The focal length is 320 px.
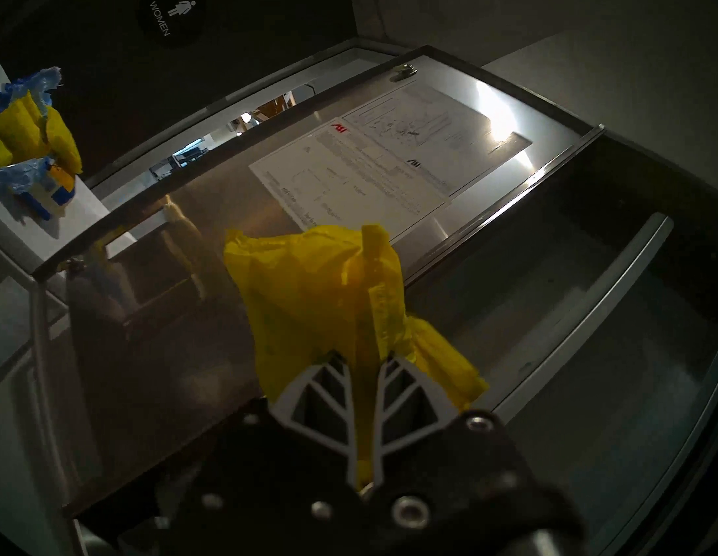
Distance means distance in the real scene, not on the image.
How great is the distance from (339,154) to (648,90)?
0.63 meters

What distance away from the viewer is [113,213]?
1.229ft

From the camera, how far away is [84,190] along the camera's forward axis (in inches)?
26.53

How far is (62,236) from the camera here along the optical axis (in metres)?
0.47

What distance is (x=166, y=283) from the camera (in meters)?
0.31

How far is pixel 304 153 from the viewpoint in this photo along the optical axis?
382 millimetres

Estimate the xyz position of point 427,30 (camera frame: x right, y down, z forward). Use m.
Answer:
(0.327, -1.185, 1.370)

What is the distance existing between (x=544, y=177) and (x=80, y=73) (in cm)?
170.1

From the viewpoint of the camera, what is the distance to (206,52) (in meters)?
1.29

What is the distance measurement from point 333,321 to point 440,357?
0.515 ft

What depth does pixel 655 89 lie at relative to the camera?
0.48 metres

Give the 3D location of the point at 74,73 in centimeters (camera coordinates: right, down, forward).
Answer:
(-117.9, -83.7, 101.9)

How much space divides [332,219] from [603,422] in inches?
12.32

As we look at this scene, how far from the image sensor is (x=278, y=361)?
13.2 cm

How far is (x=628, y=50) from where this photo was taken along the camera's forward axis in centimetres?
57.3

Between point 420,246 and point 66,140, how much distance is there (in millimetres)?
576

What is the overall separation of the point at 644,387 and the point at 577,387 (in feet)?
0.23

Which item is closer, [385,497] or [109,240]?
[385,497]

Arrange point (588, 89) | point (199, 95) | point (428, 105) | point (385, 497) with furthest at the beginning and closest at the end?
point (199, 95) → point (588, 89) → point (428, 105) → point (385, 497)

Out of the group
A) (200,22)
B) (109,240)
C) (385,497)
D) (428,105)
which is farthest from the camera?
(200,22)

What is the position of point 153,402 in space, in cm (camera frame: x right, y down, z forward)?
(-17.3, 10.6, 25.1)

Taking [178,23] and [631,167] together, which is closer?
[631,167]

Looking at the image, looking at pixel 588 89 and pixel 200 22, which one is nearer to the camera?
pixel 588 89
